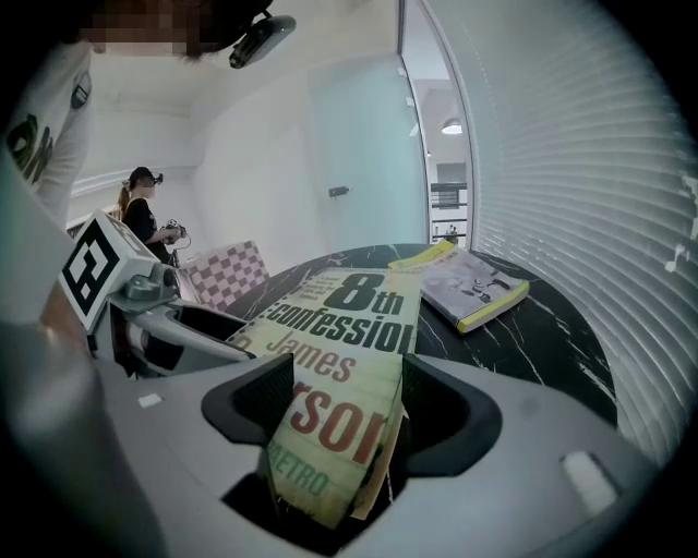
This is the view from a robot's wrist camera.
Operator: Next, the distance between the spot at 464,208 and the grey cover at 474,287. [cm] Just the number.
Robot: 198.9
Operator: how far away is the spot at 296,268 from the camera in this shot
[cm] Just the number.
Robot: 57.3
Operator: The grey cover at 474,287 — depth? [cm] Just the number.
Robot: 26.2
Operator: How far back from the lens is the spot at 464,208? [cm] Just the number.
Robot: 166.0
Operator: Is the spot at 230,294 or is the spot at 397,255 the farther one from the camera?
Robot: spot at 230,294
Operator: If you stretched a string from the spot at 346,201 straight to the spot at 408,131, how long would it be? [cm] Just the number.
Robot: 89.0
